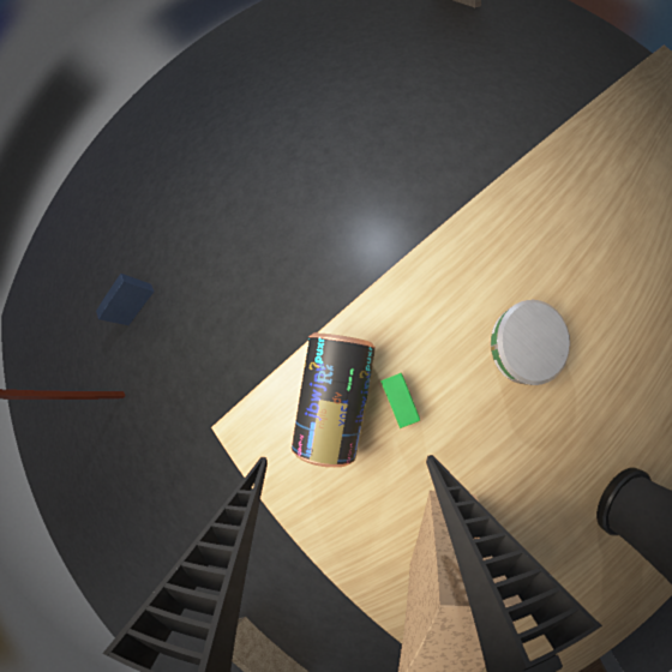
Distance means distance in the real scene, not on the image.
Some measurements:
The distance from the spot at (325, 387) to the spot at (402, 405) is 8.0 centimeters.
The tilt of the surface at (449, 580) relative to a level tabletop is 90°.
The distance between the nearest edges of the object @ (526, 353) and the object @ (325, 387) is 12.1 centimeters.
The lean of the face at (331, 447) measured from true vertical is 65°.
